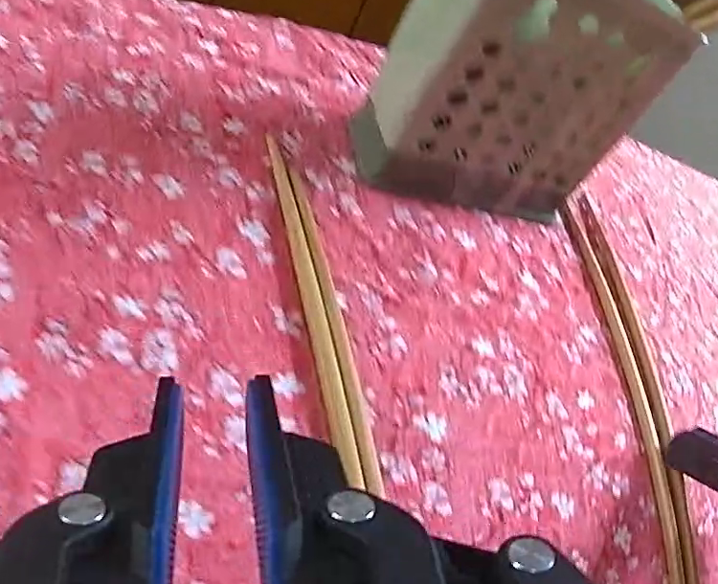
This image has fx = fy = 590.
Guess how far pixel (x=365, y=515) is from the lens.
approx. 8.0 centimetres
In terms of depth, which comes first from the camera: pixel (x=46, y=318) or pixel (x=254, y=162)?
pixel (x=46, y=318)
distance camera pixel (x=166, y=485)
approx. 8.3 centimetres
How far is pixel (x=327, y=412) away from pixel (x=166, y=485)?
approx. 11.5 centimetres
